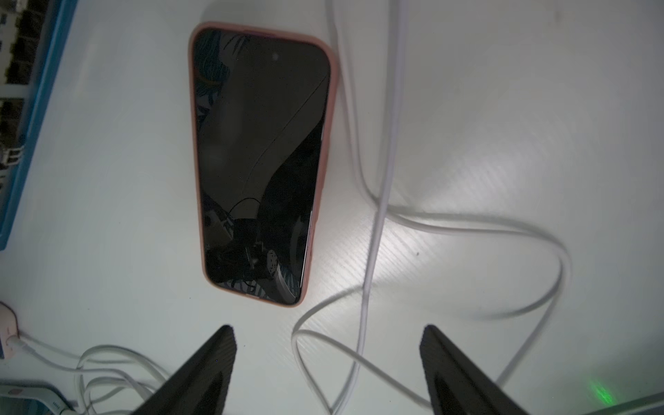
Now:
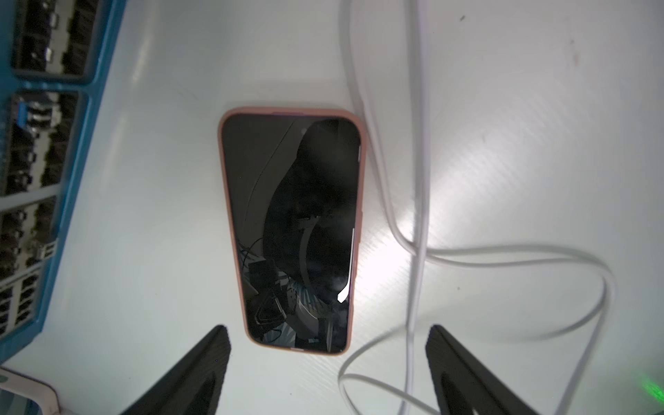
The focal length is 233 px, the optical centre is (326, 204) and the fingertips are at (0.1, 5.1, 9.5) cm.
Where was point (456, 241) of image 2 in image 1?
[419, 202]
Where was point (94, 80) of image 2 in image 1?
out of view
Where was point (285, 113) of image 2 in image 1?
[256, 33]
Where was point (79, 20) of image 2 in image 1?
out of view
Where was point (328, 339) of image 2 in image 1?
[284, 291]
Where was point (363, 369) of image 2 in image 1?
[318, 326]
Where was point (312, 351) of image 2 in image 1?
[267, 300]
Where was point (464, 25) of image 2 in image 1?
out of view
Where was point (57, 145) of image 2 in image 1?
[27, 41]
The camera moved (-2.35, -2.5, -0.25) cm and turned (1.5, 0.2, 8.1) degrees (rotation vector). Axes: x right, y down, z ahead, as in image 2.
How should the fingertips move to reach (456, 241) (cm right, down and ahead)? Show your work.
Same point in image 1: (419, 202)
Lens distortion: small
Corrected for the turn = (419, 202) rotated by (-1.5, -0.2, -8.1) degrees = (417, 195)
Parallax in y = 195 - 241 = -46 px
Pixels from centre = 195 - 204 = -9 px
Depth = (focal length * move down - pixels from centre * move ahead) / parallax = (233 * (-2.5) - (-9) * (-0.25)) / (-46) = (-582.5 - 2.25) / (-46) = -584.75 / (-46) = 12.7 cm
Right of the camera = (x - centre x) * depth / focal length = (456 - 326) * 12.7 / 233 = 7.1 cm
Down from the camera = (y - centre y) * depth / focal length = (241 - 204) * 12.7 / 233 = 2.0 cm
From the fingertips = (right, down, depth) - fingertips = (7.1, 2.0, 12.7) - (0.1, 5.1, 9.5) = (7.0, -3.1, 3.2) cm
Is that point where the fingertips would close? no
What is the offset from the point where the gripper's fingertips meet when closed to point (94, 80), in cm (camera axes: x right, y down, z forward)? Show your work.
Same point in image 1: out of view, so can't triangulate
Depth: about 12.3 cm
Right of the camera: about -12.3 cm
Down from the camera: about -6.1 cm
From the fingertips = (right, down, depth) - fingertips = (-12.3, -6.1, 12.3) - (0.1, 5.1, 9.5) = (-12.4, -11.2, 2.8) cm
Is that point where the fingertips would close? no
